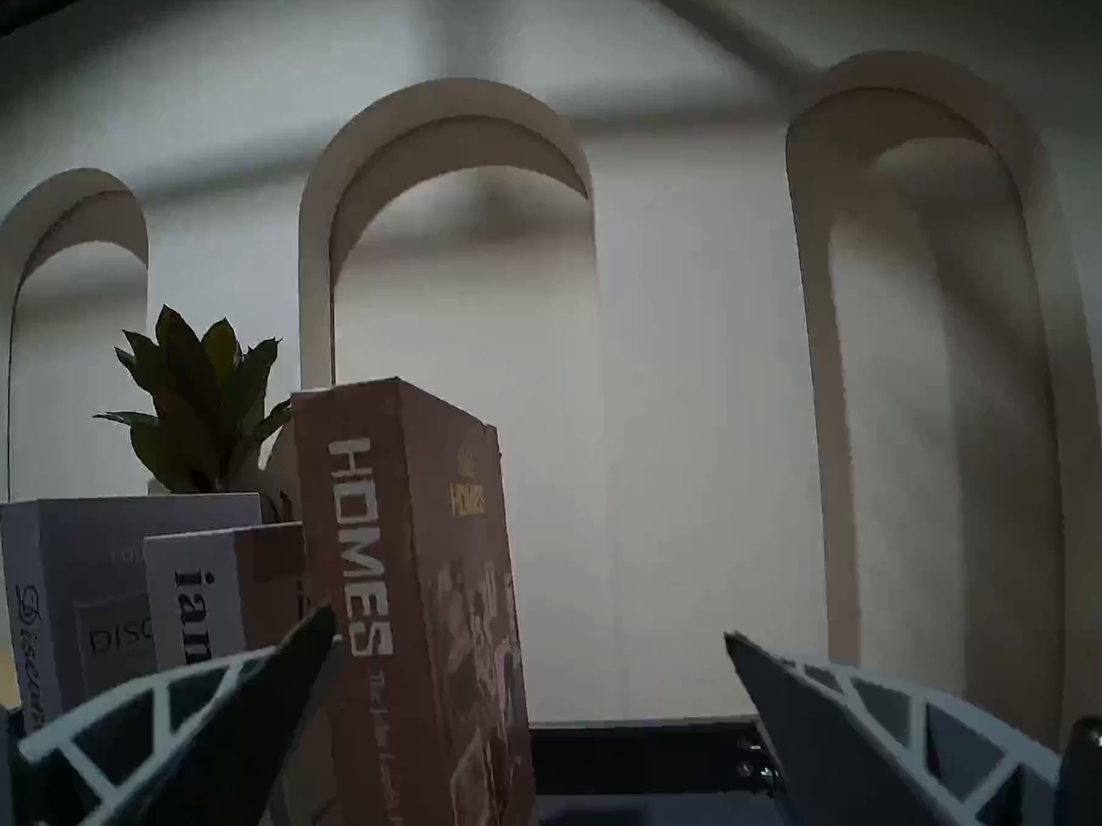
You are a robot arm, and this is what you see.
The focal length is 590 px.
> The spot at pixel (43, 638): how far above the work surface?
18.2 cm
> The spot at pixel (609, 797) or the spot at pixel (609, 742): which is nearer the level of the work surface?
The spot at pixel (609, 797)
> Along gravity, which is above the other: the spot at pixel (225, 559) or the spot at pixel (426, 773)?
The spot at pixel (225, 559)
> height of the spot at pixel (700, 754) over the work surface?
3.0 cm
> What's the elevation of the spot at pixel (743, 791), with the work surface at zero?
0.0 cm
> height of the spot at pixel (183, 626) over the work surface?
18.5 cm
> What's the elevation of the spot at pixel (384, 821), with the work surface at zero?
11.9 cm
